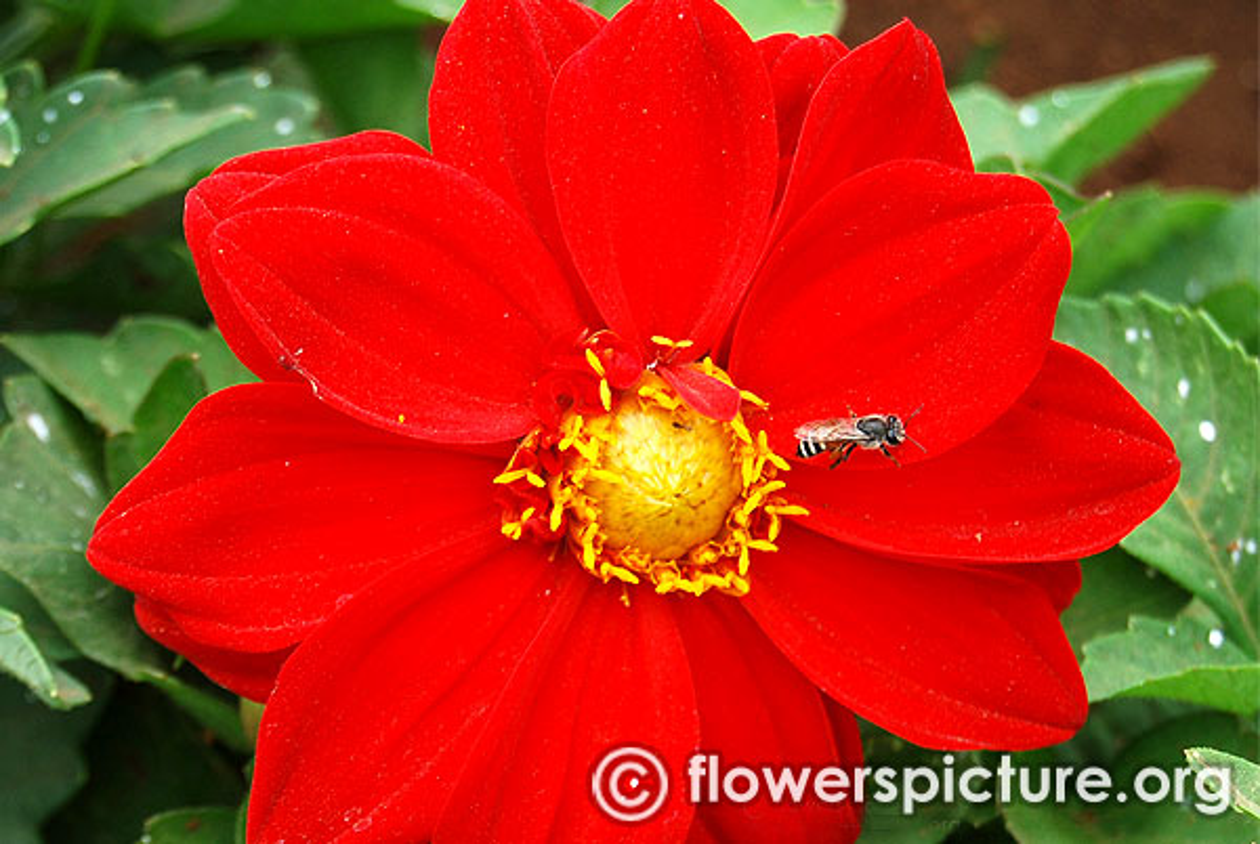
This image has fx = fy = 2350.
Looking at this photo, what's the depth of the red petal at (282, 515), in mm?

~188 millimetres.

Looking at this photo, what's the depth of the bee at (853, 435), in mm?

~188 millimetres.

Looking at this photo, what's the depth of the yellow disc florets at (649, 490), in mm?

~194 millimetres.

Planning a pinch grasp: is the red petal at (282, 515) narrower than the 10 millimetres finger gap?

No.

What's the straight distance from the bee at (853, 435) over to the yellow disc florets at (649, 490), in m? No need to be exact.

~0.02 metres.

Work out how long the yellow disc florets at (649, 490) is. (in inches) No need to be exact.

~1 inch.

